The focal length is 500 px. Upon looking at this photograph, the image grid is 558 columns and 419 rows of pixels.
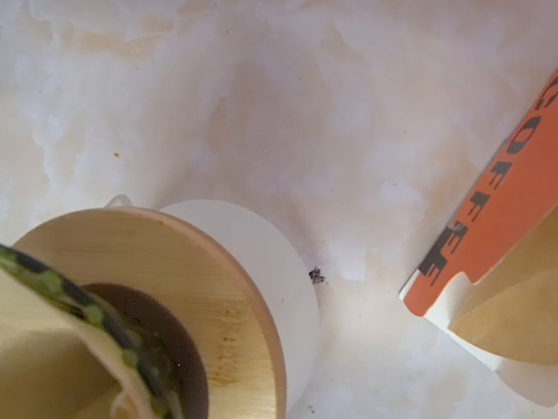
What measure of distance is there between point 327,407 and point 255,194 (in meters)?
0.100

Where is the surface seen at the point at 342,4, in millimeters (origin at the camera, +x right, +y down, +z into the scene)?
(28, -82, 222)

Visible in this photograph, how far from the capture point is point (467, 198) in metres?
0.208

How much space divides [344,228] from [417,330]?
0.176 ft

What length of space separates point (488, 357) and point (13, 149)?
9.75 inches

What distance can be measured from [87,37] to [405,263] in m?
0.181

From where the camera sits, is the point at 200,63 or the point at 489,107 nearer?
the point at 489,107

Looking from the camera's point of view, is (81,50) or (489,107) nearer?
(489,107)

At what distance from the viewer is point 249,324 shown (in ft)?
0.445

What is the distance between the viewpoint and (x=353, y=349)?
0.227 meters

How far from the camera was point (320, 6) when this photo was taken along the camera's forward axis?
0.224 metres

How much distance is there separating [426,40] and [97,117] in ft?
0.516

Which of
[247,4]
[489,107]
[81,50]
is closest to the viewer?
[489,107]

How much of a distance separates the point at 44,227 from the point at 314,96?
0.410 feet

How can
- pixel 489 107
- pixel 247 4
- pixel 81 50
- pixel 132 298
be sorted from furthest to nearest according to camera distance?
pixel 81 50
pixel 247 4
pixel 489 107
pixel 132 298

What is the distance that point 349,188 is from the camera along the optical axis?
0.224 m

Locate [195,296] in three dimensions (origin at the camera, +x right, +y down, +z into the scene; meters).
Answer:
(-0.023, 0.023, 0.138)

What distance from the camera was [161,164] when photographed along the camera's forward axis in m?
0.246

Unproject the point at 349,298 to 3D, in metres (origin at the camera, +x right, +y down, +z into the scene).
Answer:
(0.033, 0.038, 0.226)

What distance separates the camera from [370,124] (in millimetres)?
221

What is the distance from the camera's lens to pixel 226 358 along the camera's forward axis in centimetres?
13.7

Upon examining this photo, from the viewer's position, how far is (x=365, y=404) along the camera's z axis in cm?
22.6
